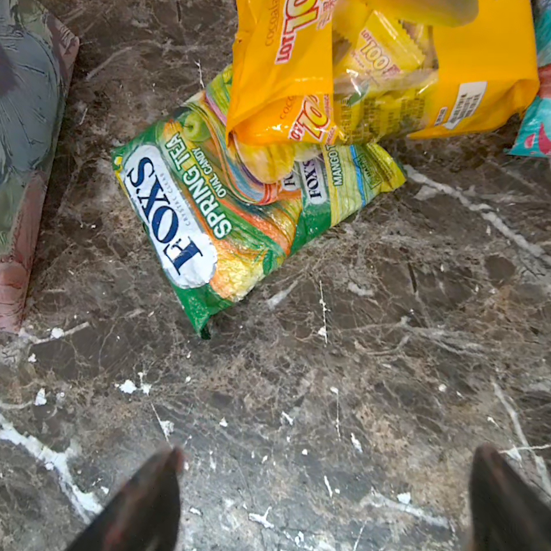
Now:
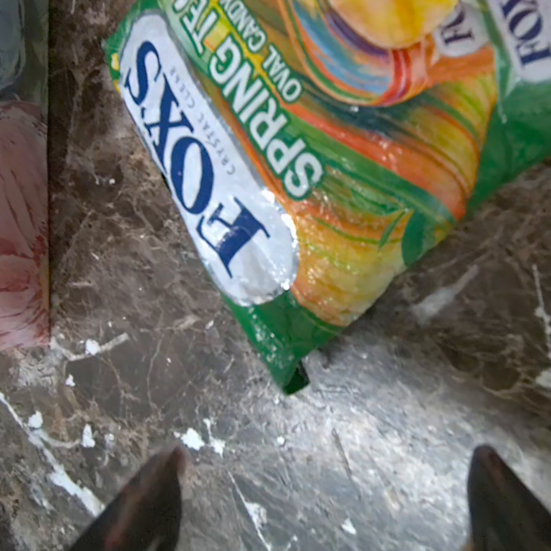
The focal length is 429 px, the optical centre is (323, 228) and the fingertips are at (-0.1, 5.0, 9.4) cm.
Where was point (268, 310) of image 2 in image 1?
[196, 291]
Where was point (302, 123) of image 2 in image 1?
[224, 207]
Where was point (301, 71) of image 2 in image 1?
[227, 186]
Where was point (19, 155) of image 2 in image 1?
[34, 203]
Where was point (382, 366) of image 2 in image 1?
[249, 331]
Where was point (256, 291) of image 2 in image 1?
[192, 282]
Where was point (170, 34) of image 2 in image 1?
[162, 157]
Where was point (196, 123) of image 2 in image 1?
[171, 200]
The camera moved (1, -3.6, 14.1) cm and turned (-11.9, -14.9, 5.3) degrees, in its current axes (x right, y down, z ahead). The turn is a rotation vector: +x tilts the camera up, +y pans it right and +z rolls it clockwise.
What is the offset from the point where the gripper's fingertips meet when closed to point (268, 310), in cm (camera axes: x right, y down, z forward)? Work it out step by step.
In image 1: (196, 291)
Lens distortion: small
With the camera's turn undone = (196, 291) rotated by (11.9, 14.9, -5.3) degrees = (314, 206)
Disparity in y = 206 - 310 = -104 px
Pixels from centre = 206 - 228 = -22 px
Depth = (focal length * move down - pixels from centre * move ahead) / disparity = (429 * (-3.6) - (-22) * 14.1) / (-104) = (-1544.4 - (-310.2)) / (-104) = -1234.2 / (-104) = 11.9 cm
Right of the camera: about -1.5 cm
Down from the camera: about 2.1 cm
Offset = (right, down, depth) - fingertips = (-1.5, 2.1, 11.9) - (-0.1, 5.0, 9.4) = (-1.4, -2.9, 2.5) cm
If I closed now, would that point be between the fingertips? no
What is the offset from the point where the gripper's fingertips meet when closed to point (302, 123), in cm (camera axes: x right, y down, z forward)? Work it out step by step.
In image 1: (224, 207)
Lens distortion: small
With the camera's turn undone = (224, 207) rotated by (11.9, 14.9, -5.3) degrees = (331, 121)
Disparity in x = 331 - 302 = 29 px
Pixels from centre = 331 - 323 = 8 px
Depth = (focal length * move right - pixels from centre * move ahead) / disparity = (429 * 1 - 8 * 14.1) / 29 = (429 - 112.8) / 29 = 316.2 / 29 = 10.9 cm
Right of the camera: about -0.5 cm
Down from the camera: about -2.5 cm
Offset = (right, down, depth) - fingertips = (-0.5, -2.5, 10.9) - (-0.1, 5.0, 9.4) = (-0.4, -7.5, 1.5) cm
If I closed now, would that point be between the fingertips? no
